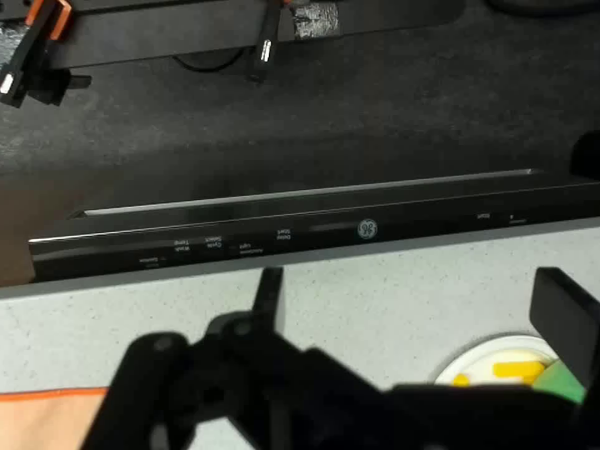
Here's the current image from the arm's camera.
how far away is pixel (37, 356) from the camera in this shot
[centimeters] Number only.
38.6
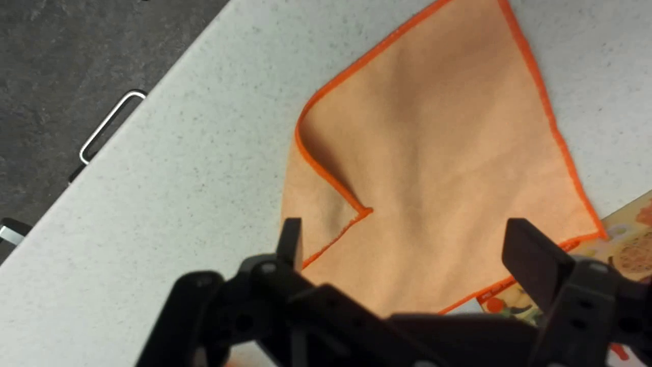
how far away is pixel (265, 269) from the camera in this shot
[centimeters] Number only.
11.4
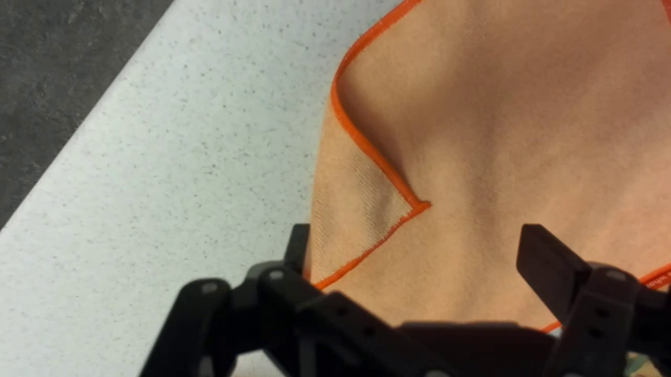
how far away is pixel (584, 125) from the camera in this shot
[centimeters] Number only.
23.2
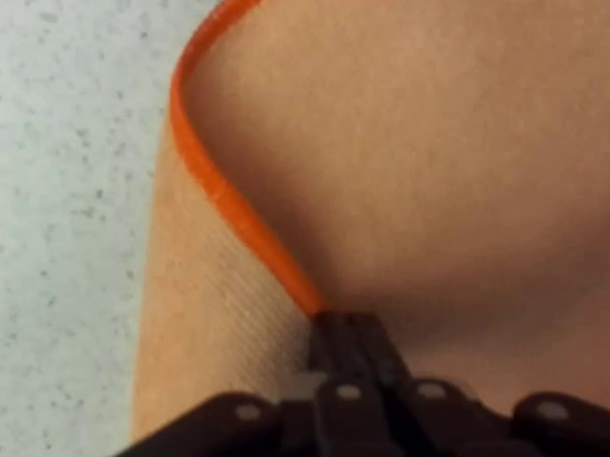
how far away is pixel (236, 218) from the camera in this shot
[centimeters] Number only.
16.9
